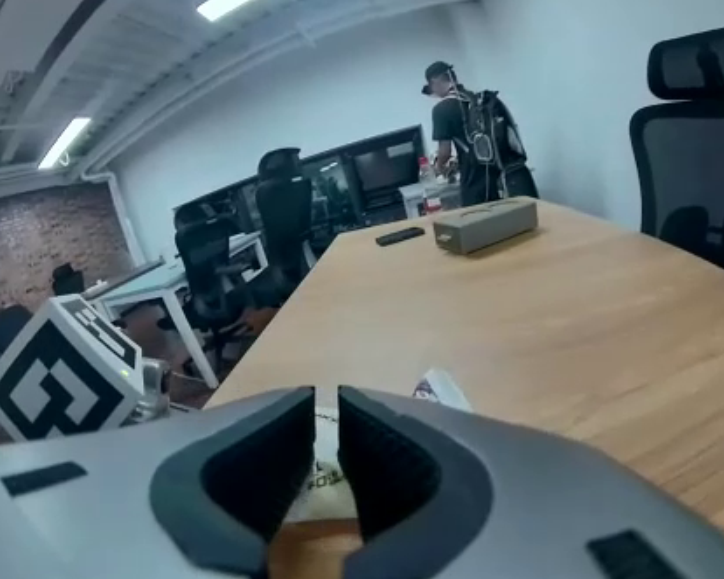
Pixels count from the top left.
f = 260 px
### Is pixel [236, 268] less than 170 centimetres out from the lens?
Yes

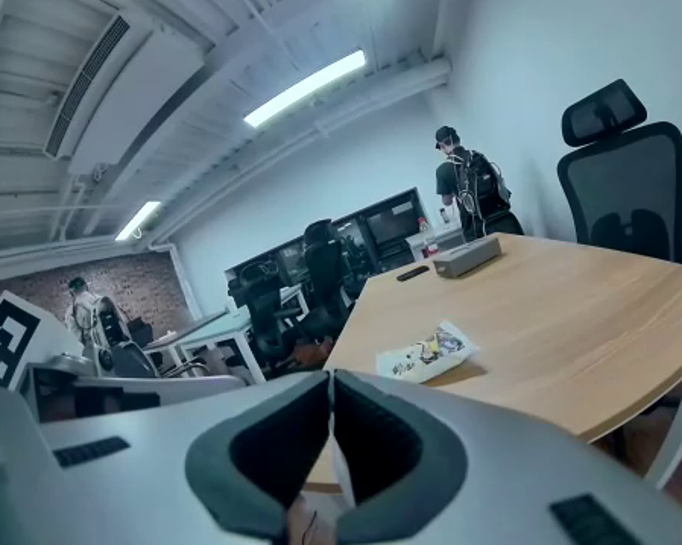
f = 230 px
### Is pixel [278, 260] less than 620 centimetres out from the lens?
Yes

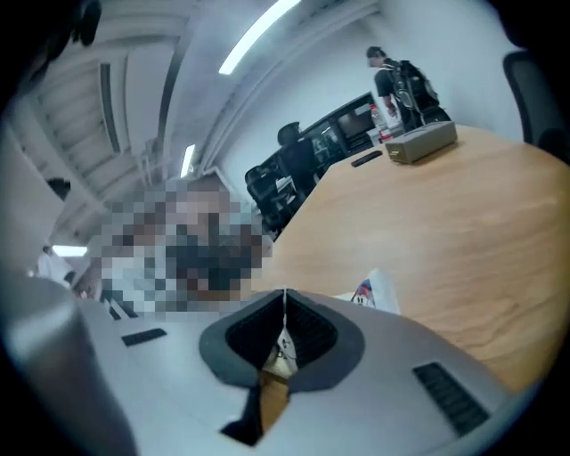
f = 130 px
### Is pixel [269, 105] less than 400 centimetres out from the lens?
Yes

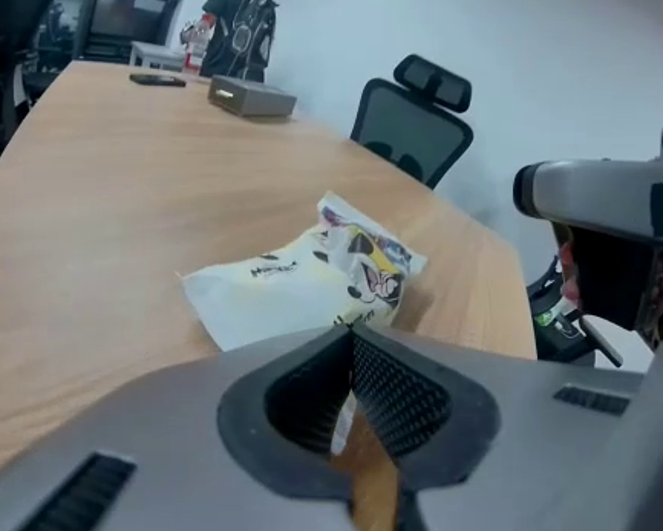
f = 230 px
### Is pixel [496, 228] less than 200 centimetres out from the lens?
Yes

